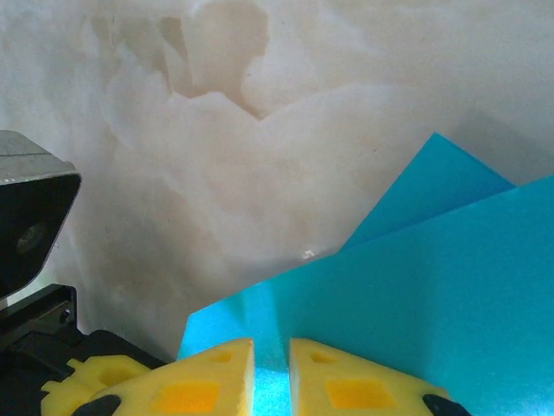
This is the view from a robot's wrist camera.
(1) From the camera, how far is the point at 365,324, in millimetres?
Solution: 76 millimetres, roughly.
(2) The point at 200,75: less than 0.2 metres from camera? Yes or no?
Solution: Yes.
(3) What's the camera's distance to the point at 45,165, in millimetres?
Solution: Around 94 millimetres.
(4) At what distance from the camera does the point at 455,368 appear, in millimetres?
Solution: Maybe 66 millimetres.
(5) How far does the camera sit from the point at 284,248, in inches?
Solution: It's roughly 3.8 inches from the lens.
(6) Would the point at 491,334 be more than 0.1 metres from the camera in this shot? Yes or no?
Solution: No.
